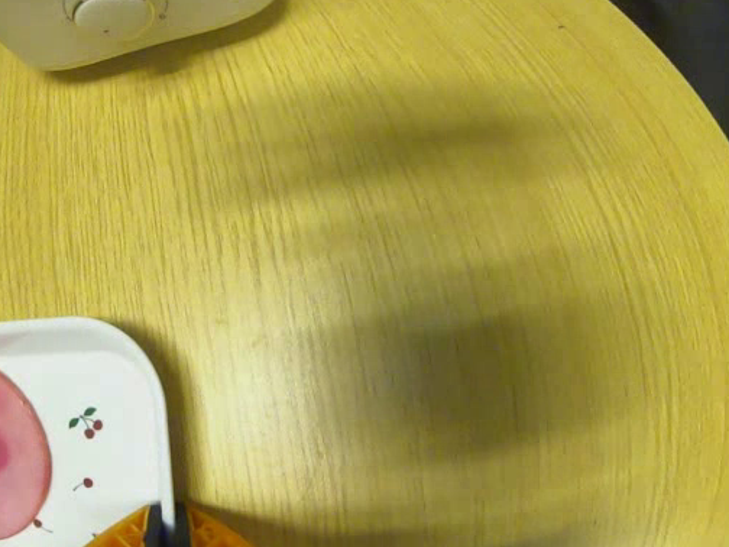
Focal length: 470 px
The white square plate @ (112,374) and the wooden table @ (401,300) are 95 millimetres apart.
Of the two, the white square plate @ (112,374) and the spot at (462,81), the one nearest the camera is the white square plate @ (112,374).
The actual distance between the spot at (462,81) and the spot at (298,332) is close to 127 millimetres.
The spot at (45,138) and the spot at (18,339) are 100 millimetres apart.
